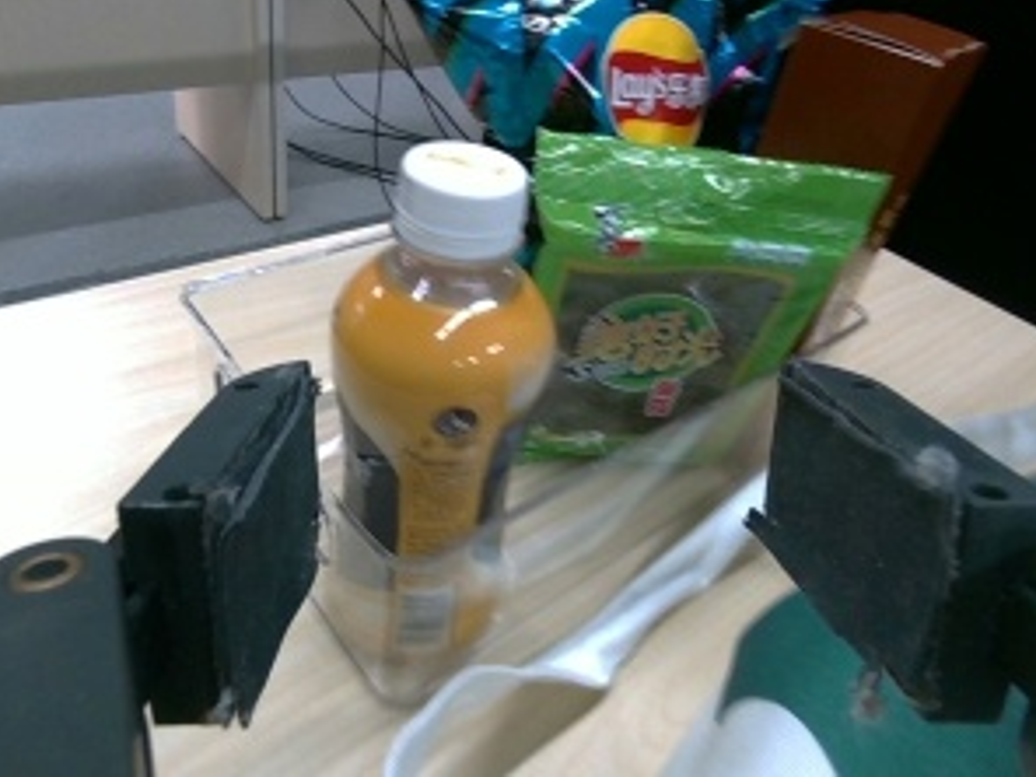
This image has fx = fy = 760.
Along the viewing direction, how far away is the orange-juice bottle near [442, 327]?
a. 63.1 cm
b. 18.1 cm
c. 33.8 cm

b. 18.1 cm

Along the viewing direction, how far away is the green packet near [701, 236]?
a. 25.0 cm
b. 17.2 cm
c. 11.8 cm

a. 25.0 cm

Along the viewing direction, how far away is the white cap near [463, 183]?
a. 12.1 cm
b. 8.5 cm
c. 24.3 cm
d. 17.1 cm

d. 17.1 cm

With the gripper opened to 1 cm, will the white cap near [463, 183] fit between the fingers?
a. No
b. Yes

a. No

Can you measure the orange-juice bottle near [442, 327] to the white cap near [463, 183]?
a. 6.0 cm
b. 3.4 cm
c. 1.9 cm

b. 3.4 cm

